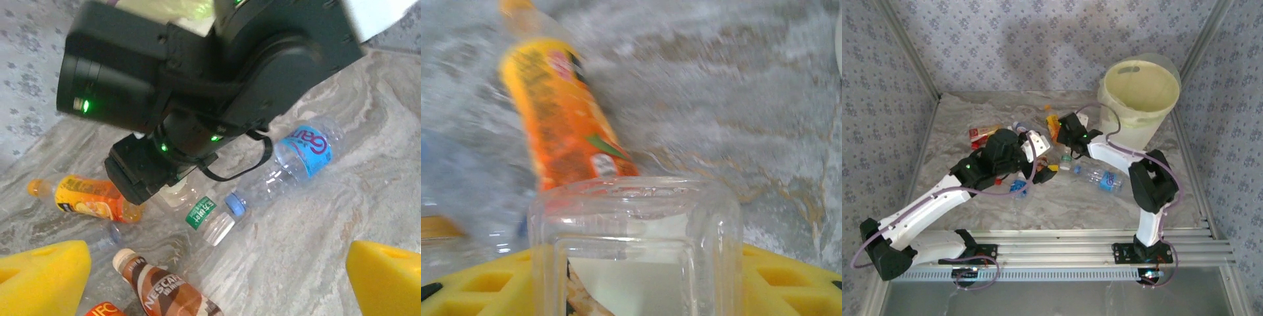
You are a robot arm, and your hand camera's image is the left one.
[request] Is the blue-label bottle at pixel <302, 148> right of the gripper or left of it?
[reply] right
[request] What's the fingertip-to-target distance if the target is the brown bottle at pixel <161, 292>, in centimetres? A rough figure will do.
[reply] 24 centimetres
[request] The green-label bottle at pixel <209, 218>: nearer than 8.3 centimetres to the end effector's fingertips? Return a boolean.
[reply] false
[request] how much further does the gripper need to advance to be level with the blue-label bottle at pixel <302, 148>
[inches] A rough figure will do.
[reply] 10 inches
